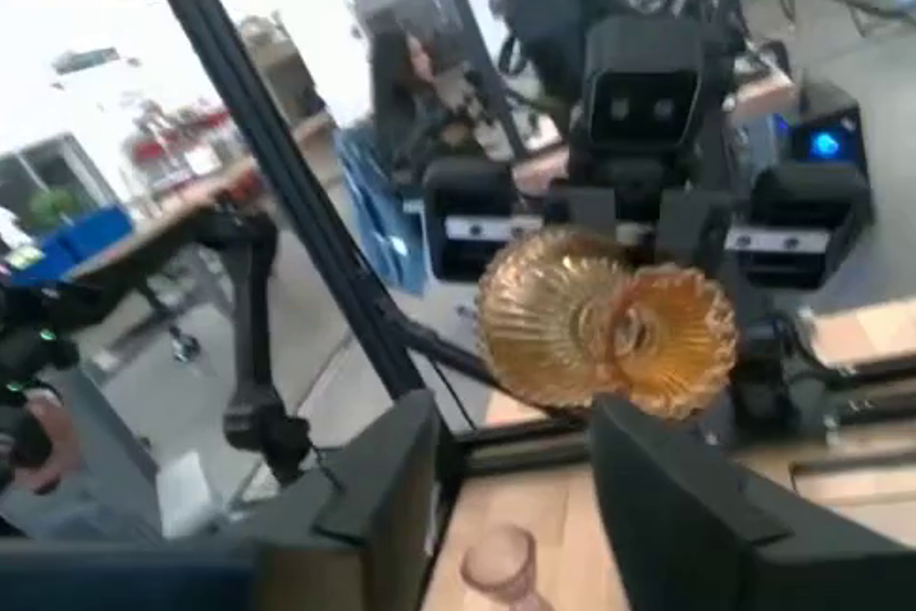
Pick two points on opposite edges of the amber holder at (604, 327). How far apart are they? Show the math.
True span ≈ 8.1 cm
Edges: (480, 310), (734, 331)
Apparent span = √((734 - 480)² + (331 - 310)²) = 255 px
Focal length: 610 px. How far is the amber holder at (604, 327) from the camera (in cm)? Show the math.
Distance from the camera = focal length · true span / apparent span = 610 · 8.1 / 255 = 19.4 cm
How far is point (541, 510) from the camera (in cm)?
65.8
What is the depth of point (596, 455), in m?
0.103
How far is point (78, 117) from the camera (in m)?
4.311
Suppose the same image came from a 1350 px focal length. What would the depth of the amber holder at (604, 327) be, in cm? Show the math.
Distance from the camera = focal length · true span / apparent span = 1350 · 8.1 / 255 = 42.9 cm
